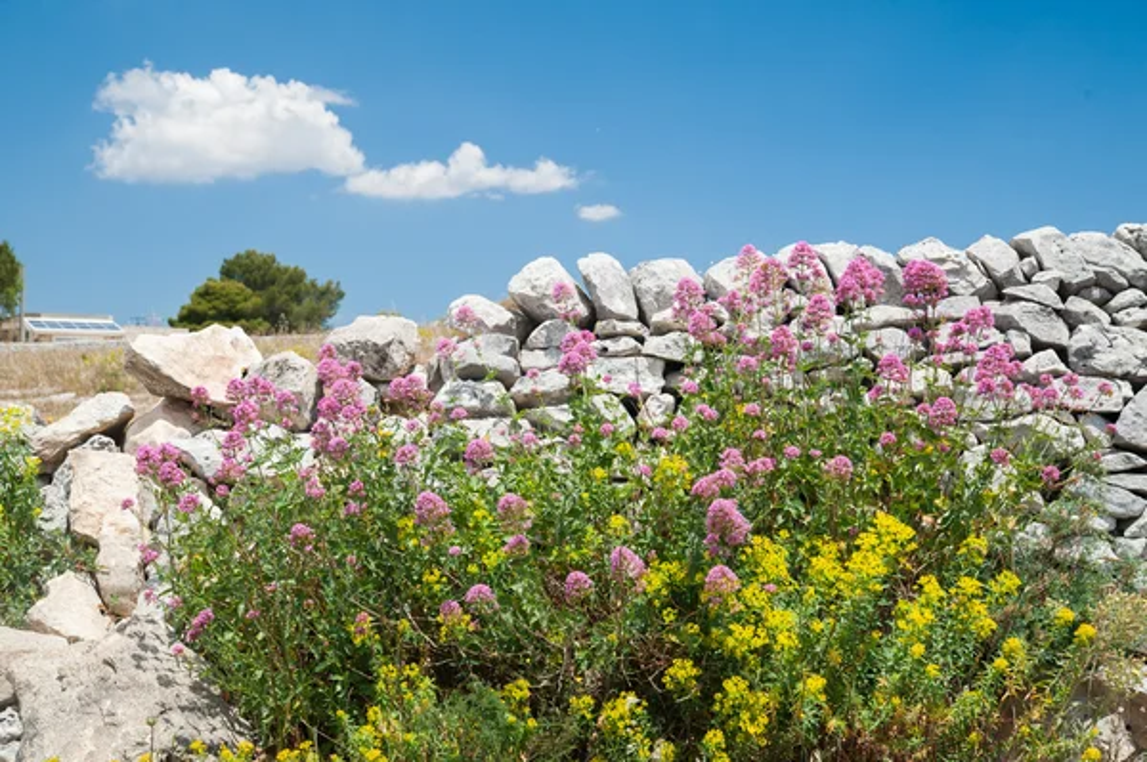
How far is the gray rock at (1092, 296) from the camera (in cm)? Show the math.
Opposite edges: (1083, 288), (1109, 301)
Real span ~ 28.2 cm
Span in pixels = sqrt((1109 - 1083)**2 + (301 - 288)**2) = 29 px
Focal length ~ 980 px
Depth = focal length * real span / span in pixels = 980 * 28.2 / 29 = 953.0 cm
